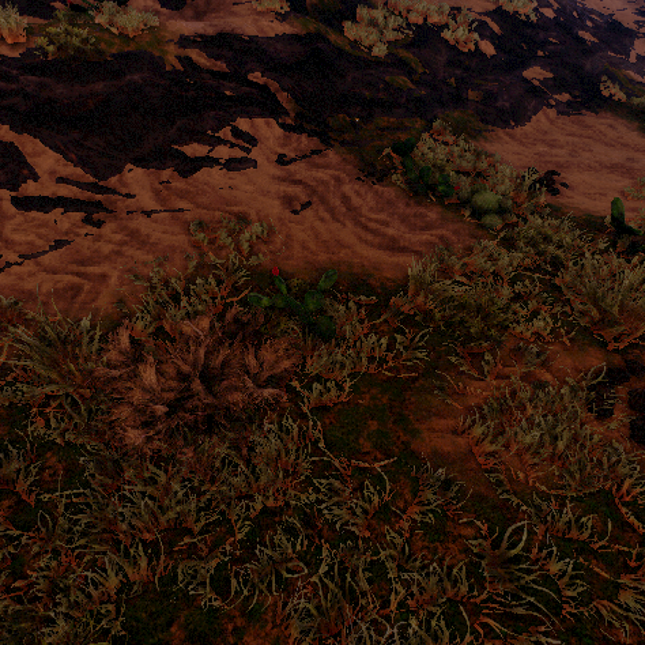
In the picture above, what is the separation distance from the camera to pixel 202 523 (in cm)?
193

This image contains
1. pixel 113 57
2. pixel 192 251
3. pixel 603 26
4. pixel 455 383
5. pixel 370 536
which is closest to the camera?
pixel 370 536

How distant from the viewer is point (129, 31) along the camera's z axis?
495 cm

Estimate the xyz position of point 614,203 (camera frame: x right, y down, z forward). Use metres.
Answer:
(2.56, -1.05, 3.82)

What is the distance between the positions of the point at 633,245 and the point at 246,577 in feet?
13.8

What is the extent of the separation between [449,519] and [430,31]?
8671mm

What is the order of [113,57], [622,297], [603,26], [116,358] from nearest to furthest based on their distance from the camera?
[116,358] → [622,297] → [113,57] → [603,26]

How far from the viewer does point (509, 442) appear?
2.38 m

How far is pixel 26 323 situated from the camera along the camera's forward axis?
9.63 ft

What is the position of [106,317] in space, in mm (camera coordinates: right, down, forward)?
(-1520, -37, 3049)

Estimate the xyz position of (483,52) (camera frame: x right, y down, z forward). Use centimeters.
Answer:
(312, -525, 834)

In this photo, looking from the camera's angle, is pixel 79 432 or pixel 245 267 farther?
pixel 245 267

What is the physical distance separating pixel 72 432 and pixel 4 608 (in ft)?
2.86

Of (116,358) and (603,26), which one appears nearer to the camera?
(116,358)

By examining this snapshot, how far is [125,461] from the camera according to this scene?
2205 millimetres

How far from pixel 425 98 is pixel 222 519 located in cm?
685

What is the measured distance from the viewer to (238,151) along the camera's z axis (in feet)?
15.5

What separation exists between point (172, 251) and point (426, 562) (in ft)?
9.64

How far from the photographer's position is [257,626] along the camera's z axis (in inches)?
66.3

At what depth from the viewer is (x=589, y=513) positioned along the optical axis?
2065mm

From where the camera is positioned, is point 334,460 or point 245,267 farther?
point 245,267

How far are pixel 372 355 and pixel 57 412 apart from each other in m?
1.94

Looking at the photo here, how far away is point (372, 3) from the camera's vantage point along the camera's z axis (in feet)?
27.1
